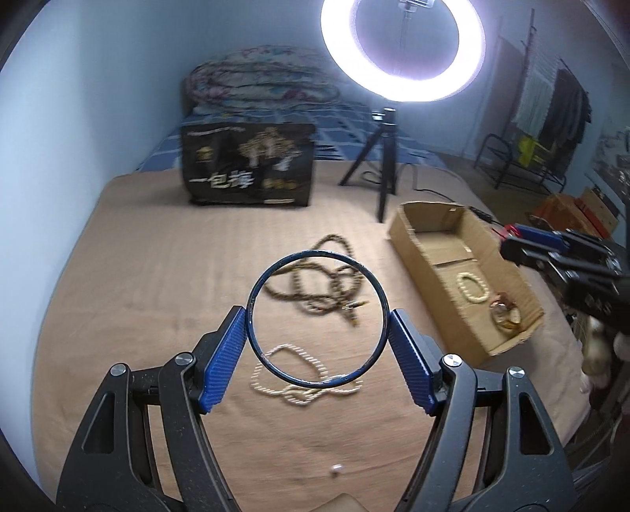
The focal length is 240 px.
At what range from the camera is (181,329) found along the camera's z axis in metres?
0.243

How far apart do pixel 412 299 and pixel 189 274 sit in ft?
1.008

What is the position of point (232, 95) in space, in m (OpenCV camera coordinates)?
(-0.368, -0.673, 0.867)

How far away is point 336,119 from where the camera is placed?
37.14 inches

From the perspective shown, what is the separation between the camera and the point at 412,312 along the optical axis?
295mm

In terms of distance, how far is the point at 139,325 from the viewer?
0.231 meters

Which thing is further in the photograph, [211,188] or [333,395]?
[211,188]

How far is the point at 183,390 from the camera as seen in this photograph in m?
0.057

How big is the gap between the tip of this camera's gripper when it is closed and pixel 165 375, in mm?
86

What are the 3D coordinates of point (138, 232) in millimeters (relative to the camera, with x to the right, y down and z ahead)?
(-306, -27, 337)

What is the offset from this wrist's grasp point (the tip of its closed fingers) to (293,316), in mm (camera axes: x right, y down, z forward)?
(-26, 45, 147)

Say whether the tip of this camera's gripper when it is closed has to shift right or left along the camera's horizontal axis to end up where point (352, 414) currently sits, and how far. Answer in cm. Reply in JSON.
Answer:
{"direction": "right", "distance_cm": 3.7}

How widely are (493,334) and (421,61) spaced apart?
433mm

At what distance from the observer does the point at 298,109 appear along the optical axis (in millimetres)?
1003

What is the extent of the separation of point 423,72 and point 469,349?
40.5 centimetres

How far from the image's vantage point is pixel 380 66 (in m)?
0.289

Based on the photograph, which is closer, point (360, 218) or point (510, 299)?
point (510, 299)

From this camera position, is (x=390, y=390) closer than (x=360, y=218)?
Yes

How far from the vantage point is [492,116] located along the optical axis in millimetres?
1546

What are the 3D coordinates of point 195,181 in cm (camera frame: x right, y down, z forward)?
(-21.1, -11.7, 37.5)

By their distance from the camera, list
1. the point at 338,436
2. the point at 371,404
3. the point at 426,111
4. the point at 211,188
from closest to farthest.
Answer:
the point at 338,436 < the point at 371,404 < the point at 211,188 < the point at 426,111

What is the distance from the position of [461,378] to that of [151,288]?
1.123 feet

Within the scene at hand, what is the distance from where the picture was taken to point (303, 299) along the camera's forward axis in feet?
0.966

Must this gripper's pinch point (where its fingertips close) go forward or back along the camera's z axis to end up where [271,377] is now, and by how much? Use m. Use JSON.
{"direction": "forward", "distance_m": 0.092}

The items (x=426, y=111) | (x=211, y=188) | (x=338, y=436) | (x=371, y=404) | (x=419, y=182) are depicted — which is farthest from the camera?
(x=426, y=111)

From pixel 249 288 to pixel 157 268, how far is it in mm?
146

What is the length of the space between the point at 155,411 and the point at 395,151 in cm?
54.0
